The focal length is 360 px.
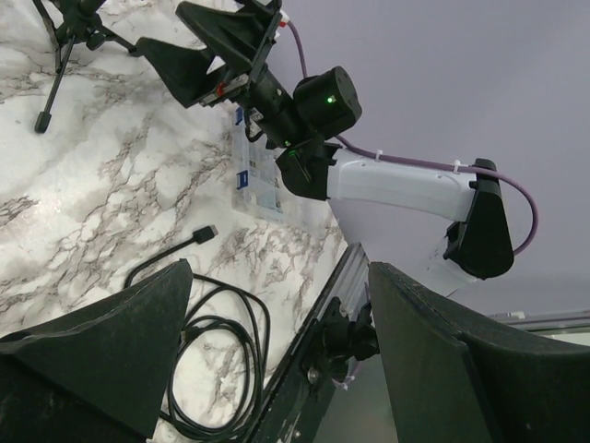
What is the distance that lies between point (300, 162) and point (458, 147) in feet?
1.423

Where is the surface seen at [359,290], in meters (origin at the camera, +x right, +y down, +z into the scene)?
(0.150, 0.157, 0.881)

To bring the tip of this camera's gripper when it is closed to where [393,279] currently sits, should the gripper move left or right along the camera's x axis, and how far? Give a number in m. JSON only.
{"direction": "right", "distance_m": 0.038}

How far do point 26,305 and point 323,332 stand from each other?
486mm

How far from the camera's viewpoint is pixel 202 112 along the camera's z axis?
577 mm

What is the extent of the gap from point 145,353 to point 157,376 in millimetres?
13

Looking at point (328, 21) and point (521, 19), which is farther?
point (328, 21)

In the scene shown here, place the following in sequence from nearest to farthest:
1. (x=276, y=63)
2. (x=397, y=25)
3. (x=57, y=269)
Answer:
1. (x=57, y=269)
2. (x=397, y=25)
3. (x=276, y=63)

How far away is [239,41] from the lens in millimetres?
359

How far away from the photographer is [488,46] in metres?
0.633

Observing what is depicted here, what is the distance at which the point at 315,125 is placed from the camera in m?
0.440

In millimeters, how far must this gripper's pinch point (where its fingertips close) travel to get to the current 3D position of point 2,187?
327

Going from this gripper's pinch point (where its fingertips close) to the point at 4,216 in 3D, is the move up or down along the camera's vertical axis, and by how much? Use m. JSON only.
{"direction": "up", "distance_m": 0.027}

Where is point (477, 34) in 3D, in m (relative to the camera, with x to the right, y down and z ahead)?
(0.319, -0.337, 0.630)

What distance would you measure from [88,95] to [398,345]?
45.9 centimetres

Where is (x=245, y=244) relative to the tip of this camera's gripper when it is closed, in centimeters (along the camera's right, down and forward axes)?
(-7.8, 1.1, 43.9)

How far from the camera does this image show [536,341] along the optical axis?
0.068 metres

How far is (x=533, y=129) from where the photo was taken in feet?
2.169

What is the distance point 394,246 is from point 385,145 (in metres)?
0.263

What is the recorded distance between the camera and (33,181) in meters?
0.353

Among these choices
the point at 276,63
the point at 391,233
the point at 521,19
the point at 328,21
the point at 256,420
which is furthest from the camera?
the point at 391,233

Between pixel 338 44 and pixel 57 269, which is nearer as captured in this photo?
pixel 57 269

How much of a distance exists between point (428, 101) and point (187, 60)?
0.494 metres

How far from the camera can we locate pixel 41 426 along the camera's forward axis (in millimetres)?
63

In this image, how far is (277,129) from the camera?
452 millimetres

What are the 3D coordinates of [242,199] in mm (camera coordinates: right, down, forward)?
(-91, -43, 602)

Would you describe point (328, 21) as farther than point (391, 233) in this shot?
No
